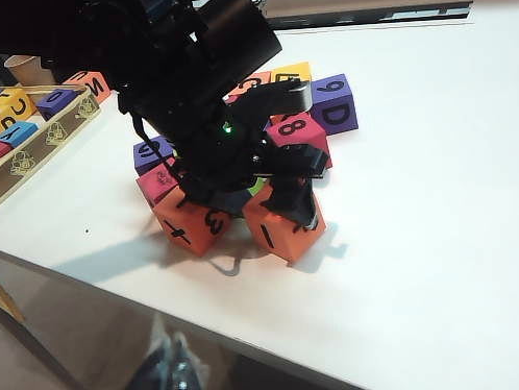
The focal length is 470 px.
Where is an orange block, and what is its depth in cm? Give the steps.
Location: (193, 226)
Opposite edges: (157, 204), (217, 237)
Apparent size = √((217 - 157)² + (237 - 204)²) = 68 px
Real size ≈ 7.0 cm
Distance from the camera = focal length × real size / apparent size = 470 × 7.0 / 68 = 48.4 cm
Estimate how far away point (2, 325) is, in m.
1.023
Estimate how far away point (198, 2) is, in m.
1.050
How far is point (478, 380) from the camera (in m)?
0.317
